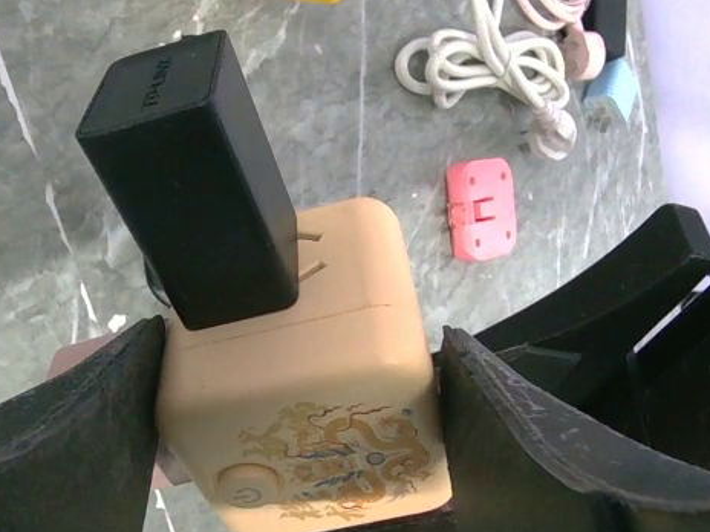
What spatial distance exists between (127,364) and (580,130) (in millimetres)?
513

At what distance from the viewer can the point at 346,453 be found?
137 millimetres

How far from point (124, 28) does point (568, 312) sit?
0.212m

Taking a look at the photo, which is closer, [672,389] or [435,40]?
[672,389]

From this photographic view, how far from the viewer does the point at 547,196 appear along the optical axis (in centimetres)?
52.1

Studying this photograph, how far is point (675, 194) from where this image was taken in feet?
2.344

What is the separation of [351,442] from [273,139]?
223 millimetres

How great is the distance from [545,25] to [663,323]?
1.132 ft

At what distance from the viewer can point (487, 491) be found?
105 millimetres

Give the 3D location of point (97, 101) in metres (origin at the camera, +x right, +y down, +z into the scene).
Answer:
(-0.047, -0.030, 0.119)

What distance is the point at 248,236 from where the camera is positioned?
0.127m

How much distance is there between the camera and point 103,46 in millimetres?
269

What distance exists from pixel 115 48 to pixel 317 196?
12.6 cm

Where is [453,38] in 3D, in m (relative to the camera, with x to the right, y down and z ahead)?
(0.058, -0.135, 0.392)

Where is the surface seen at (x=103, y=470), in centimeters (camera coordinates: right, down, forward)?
(-4.0, 3.2, 10.4)

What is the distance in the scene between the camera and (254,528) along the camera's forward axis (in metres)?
0.150

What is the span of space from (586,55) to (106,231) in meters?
0.390

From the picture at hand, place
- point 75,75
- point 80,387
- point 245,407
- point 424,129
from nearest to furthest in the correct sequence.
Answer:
point 80,387, point 245,407, point 75,75, point 424,129

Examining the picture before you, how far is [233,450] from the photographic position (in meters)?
0.134

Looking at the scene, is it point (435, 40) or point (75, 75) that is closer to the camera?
point (75, 75)

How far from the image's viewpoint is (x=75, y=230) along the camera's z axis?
26.3cm

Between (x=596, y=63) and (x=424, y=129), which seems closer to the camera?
(x=424, y=129)

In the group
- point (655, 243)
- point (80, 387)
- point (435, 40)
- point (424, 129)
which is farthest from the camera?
point (424, 129)
